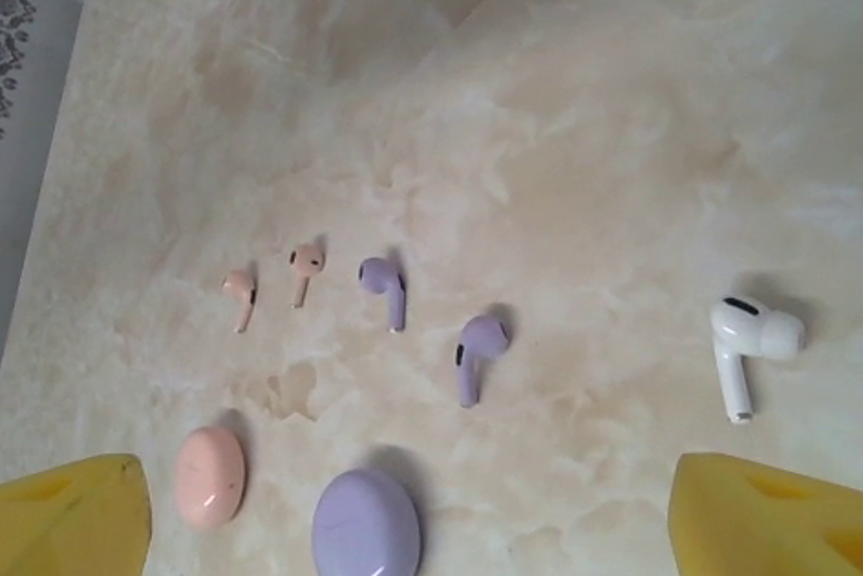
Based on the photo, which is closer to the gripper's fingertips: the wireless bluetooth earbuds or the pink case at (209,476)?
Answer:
wireless bluetooth earbuds
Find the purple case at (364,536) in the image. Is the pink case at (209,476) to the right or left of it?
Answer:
left
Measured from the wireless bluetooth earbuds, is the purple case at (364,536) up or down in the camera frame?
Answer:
down
